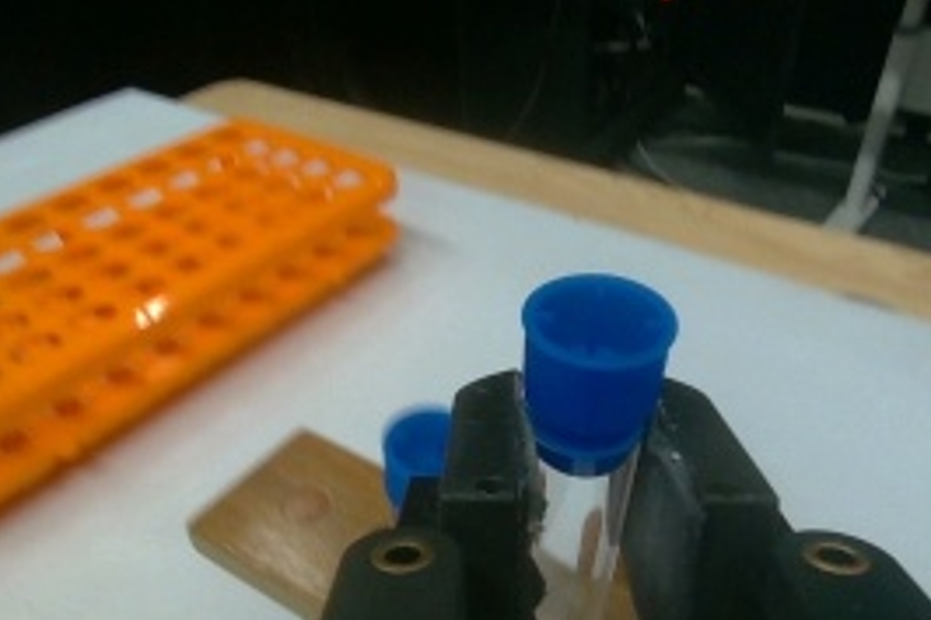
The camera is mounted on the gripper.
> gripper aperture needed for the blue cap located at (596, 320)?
1.3cm
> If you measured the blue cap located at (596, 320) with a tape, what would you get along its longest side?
1.9cm
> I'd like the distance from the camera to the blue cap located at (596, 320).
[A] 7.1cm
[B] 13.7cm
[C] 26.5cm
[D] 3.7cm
A
